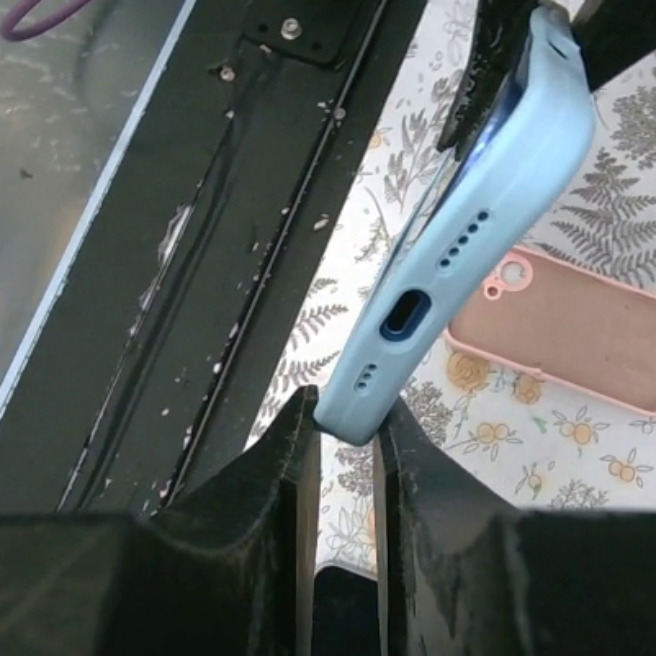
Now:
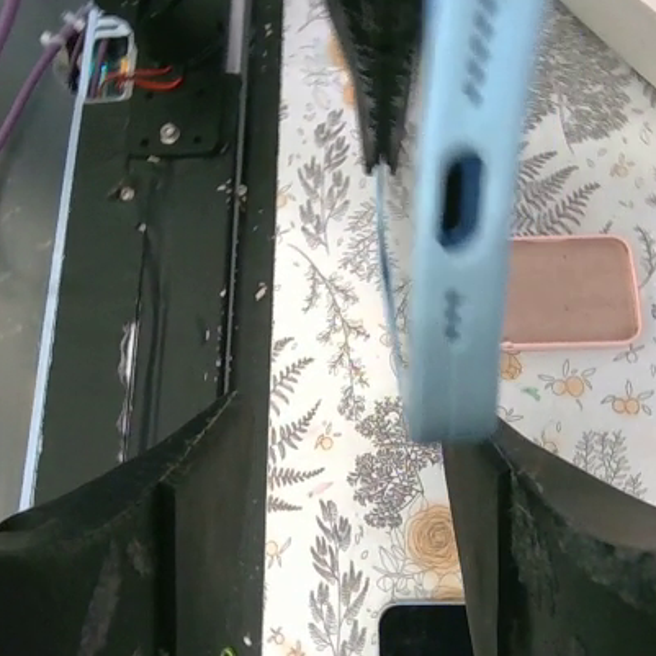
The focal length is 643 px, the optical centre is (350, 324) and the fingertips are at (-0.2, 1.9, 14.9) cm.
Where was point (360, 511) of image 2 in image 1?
[337, 468]
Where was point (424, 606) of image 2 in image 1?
[361, 576]
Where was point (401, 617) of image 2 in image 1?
[337, 578]
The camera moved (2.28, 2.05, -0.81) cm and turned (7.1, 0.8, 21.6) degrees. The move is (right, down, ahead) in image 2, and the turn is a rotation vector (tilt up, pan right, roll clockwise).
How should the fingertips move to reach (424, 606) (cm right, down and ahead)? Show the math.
In image 1: (361, 576)
Lens distortion: small
Corrected for the turn = (361, 576) rotated by (-7.1, -0.8, -21.6) degrees = (465, 649)
Shift in y = 649 - 606 = 43 px
Pixels from centre = 649 - 324 = 325 px
Depth = (focal length · move down - pixels from centre · move ahead) / shift = (643 · 2.05 - 325 · (-0.81)) / 43 = (1318.15 - (-263.25)) / 43 = 1581.4 / 43 = 36.8 cm
Right of the camera = (x - centre x) · depth / focal length = (424 - 350) · 36.8 / 643 = 4.2 cm
Down from the camera = (y - centre y) · depth / focal length = (606 - 324) · 36.8 / 643 = 16.1 cm
Offset = (right, down, depth) - fingertips = (4.2, 16.1, 36.8) - (-0.2, 1.9, 14.9) = (4.4, 14.2, 21.9) cm
Would closing now pinch that exact spot? no
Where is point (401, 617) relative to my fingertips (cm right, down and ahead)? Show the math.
In image 1: (337, 578)
Lens distortion: small
Corrected for the turn = (337, 578) rotated by (-7.1, -0.8, -21.6) degrees = (443, 661)
Shift in y = 661 - 617 = 44 px
Pixels from centre = 661 - 324 = 337 px
Depth = (focal length · move down - pixels from centre · move ahead) / shift = (643 · 2.05 - 337 · (-0.81)) / 44 = (1318.15 - (-272.97)) / 44 = 1591.12 / 44 = 36.2 cm
Right of the camera ≈ 2.9 cm
Down from the camera ≈ 16.6 cm
Offset = (right, down, depth) - fingertips = (2.9, 16.6, 36.2) - (-0.2, 1.9, 14.9) = (3.1, 14.7, 21.3) cm
Would closing now pinch that exact spot? no
